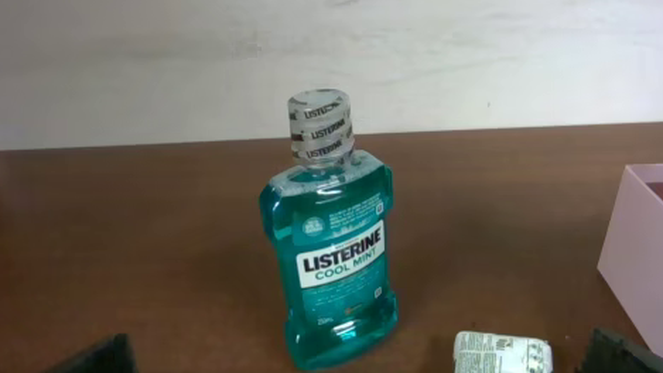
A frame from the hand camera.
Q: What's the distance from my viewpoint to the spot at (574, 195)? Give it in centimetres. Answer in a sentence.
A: Measured from the camera, the spot at (574, 195) is 44.7 centimetres away.
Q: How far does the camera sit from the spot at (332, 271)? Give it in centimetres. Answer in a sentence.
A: Measured from the camera, the spot at (332, 271) is 25.9 centimetres away.
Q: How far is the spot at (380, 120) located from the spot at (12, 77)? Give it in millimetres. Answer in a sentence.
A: Measured in 3D, the distance from the spot at (380, 120) to the spot at (12, 77) is 484 millimetres.
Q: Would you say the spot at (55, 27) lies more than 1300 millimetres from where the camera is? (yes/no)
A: No.
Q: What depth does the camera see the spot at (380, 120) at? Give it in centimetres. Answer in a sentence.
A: The range from the camera to the spot at (380, 120) is 61.4 centimetres.
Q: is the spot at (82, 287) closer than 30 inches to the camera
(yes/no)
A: Yes.
